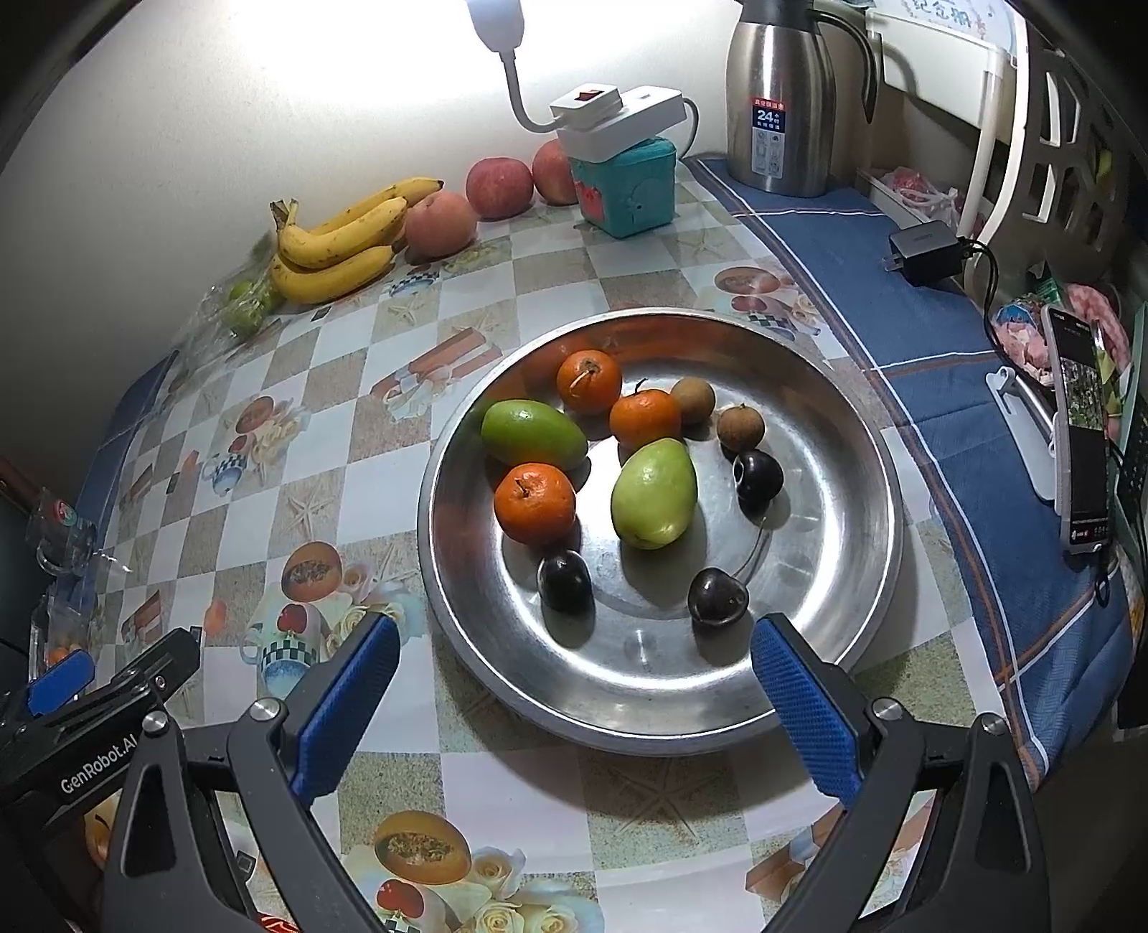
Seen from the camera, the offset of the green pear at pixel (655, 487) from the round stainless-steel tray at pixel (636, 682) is 8 mm right, 87 mm up and 6 mm forward.
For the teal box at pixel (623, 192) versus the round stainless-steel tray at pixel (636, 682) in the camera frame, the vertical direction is up.
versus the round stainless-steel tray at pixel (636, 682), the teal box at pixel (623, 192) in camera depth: farther
